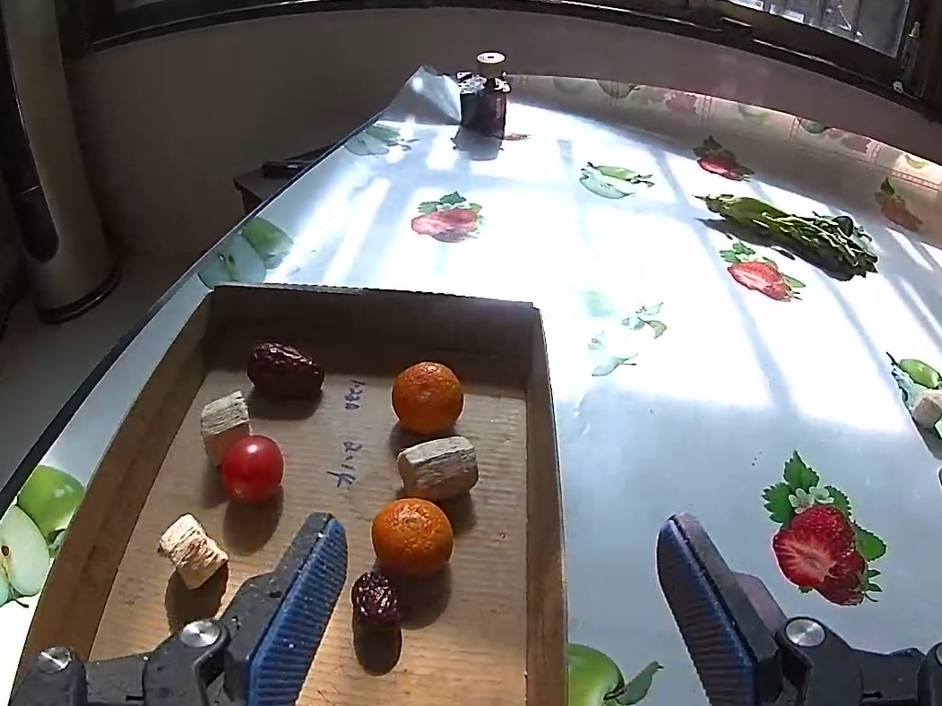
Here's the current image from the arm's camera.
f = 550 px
Input: Would it be wrong to deny that the orange at x=413, y=538 is to the right of the tan crumbly puck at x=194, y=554, from the camera's perspective?
Output: yes
Input: Suppose the camera were aimed squarely at the red tomato at x=254, y=465. Which way, right or left, should it pan to center the orange at x=413, y=538?
Output: right
Input: Which side edge, left or right, would the tan crumbly puck leave the frame through if it took the longest horizontal path out?
Output: right
